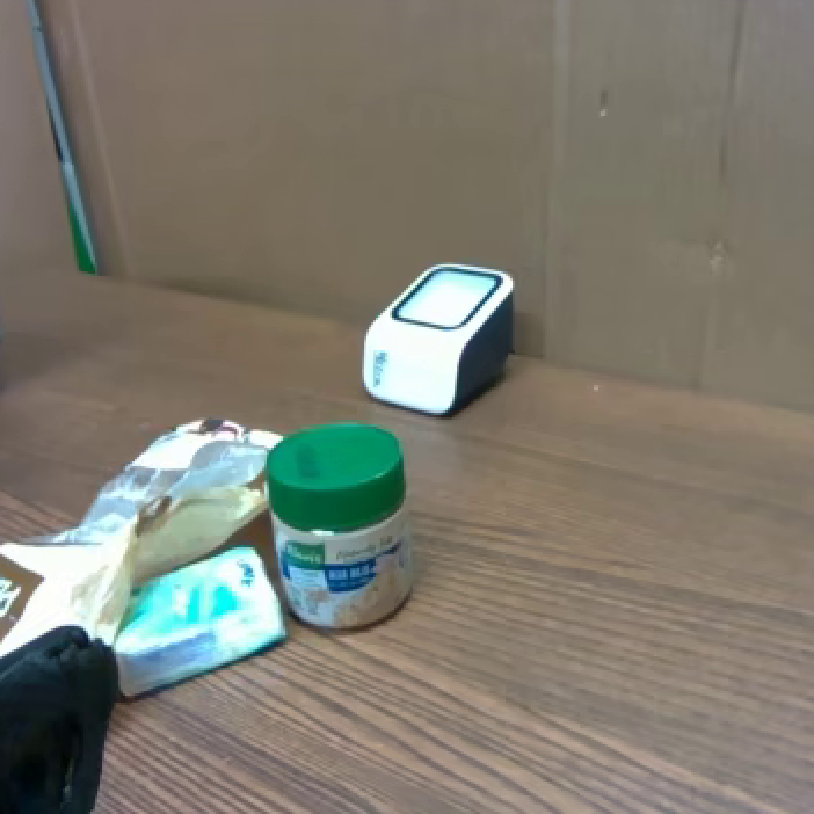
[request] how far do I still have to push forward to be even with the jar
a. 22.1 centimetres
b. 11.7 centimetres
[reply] a
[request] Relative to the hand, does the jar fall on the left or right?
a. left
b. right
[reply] a
